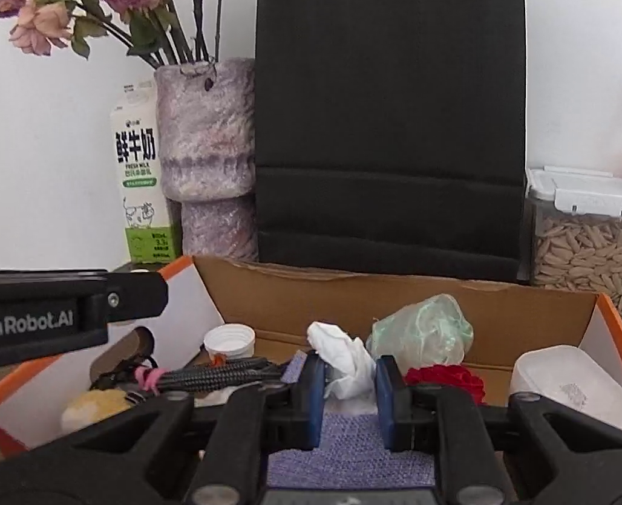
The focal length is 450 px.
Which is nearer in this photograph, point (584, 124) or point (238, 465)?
point (238, 465)

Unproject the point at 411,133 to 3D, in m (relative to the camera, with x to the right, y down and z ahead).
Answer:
(0.084, -0.100, 0.365)

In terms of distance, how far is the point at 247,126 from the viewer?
18.00 inches

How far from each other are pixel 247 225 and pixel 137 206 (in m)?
0.161

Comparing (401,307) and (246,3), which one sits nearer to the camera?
(401,307)

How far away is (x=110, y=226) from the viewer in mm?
739

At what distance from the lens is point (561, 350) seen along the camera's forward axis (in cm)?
18.7

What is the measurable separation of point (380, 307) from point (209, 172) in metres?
0.237

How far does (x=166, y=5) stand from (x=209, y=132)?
0.141 m

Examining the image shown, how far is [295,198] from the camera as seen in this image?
1.416 feet

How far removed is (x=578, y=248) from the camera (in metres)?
0.329

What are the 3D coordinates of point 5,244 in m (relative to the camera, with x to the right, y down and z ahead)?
(-0.790, -0.024, 0.966)

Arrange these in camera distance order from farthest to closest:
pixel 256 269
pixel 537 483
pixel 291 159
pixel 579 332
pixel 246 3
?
pixel 246 3 > pixel 291 159 > pixel 256 269 > pixel 579 332 > pixel 537 483

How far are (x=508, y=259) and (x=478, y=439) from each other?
0.317 m

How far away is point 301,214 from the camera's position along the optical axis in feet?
1.423

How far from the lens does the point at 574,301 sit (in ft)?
0.885

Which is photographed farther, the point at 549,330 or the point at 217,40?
the point at 217,40

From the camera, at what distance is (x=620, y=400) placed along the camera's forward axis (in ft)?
0.486

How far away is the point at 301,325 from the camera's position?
1.182ft

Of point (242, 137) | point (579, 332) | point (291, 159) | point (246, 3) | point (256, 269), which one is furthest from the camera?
point (246, 3)

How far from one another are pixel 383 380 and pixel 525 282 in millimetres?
316

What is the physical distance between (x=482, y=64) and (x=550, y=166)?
0.167 meters

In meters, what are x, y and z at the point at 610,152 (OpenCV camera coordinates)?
(0.306, -0.106, 0.381)
